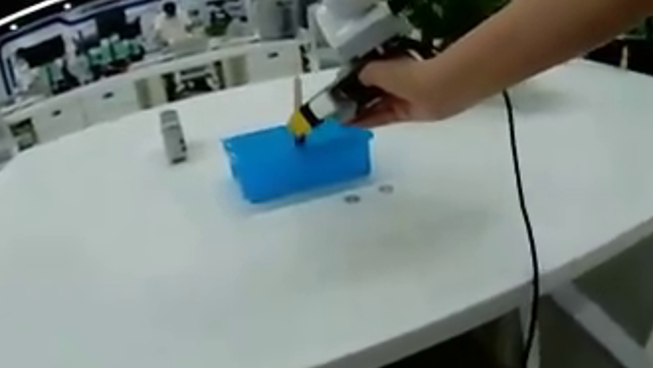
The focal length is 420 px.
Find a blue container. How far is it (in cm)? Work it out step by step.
Location: (270, 165)
Edge pixels: (232, 173), (368, 141)
Size in pixels = sqrt((368 - 232)^2 + (173 - 141)^2) = 140 px
Real size ≈ 16.5 cm
Distance = focal length * real size / size in pixels = 420 * 16.5 / 140 = 49.5 cm
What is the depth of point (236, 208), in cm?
47.3
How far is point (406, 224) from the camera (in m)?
0.391
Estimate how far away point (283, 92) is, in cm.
103.9
